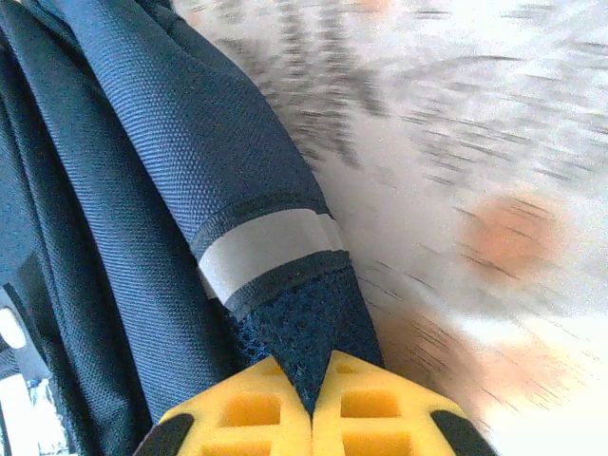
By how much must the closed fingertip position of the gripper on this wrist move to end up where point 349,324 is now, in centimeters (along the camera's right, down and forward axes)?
(1.0, -1.0, 0.6)

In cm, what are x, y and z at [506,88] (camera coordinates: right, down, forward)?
(4.7, -3.2, 8.6)

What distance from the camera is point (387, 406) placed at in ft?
0.233

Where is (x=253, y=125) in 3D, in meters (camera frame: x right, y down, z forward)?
(-0.014, -0.027, 0.099)

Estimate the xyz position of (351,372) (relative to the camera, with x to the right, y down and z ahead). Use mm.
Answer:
(10, 31, 78)

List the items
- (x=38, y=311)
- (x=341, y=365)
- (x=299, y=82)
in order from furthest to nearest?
(x=38, y=311) → (x=299, y=82) → (x=341, y=365)

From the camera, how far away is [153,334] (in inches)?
4.23

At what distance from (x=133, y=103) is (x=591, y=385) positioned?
0.429 ft

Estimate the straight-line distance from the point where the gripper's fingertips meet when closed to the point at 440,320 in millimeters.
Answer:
43

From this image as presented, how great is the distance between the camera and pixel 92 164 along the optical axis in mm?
118

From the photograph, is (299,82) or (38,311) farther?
(38,311)

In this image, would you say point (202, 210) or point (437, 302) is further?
point (437, 302)

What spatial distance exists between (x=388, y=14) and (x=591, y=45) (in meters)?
0.051

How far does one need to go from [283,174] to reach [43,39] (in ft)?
0.382

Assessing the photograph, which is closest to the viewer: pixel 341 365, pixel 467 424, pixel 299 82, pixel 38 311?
pixel 467 424

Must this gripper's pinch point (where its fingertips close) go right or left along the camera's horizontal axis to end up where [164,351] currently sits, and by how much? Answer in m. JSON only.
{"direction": "left", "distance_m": 0.042}

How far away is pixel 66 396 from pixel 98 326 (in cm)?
3.8

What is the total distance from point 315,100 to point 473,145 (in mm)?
58

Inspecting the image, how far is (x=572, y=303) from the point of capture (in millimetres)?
84

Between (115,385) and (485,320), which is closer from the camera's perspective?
(485,320)

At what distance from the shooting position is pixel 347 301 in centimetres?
9.9

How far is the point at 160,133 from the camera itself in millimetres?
93

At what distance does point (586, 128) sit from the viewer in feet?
0.250

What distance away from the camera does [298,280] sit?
0.282ft

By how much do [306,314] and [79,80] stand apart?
0.116 metres

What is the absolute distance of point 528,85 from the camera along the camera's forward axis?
0.270 ft

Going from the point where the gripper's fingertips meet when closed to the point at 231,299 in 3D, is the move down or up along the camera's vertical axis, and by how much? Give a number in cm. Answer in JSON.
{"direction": "up", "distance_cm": 1.9}
